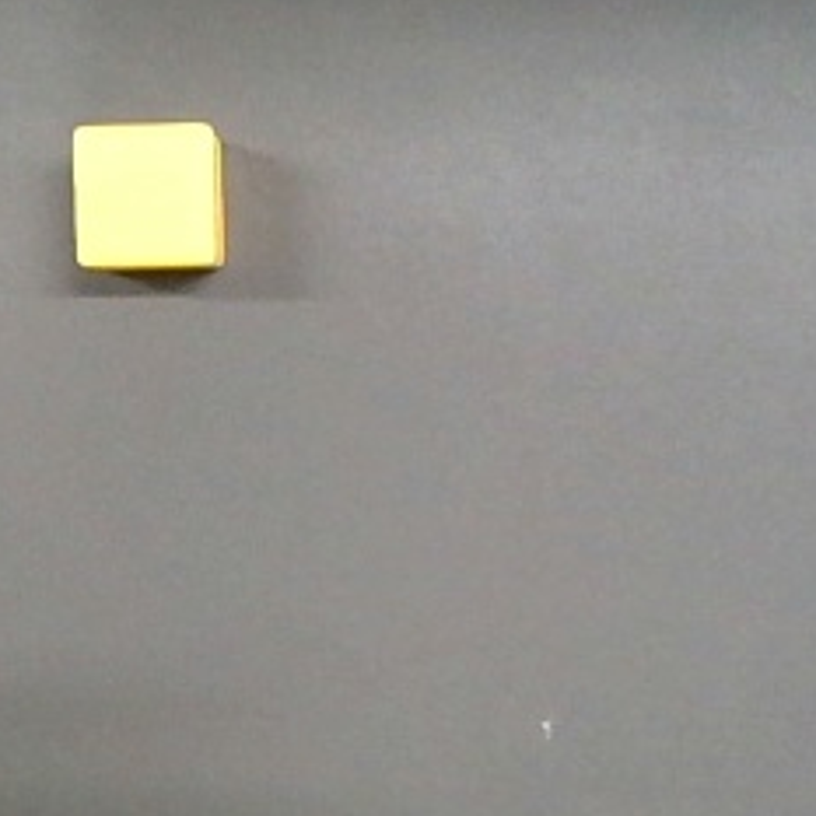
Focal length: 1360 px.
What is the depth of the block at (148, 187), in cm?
48.1
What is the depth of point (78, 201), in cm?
48.3
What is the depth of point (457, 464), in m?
0.54
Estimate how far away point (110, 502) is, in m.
0.55
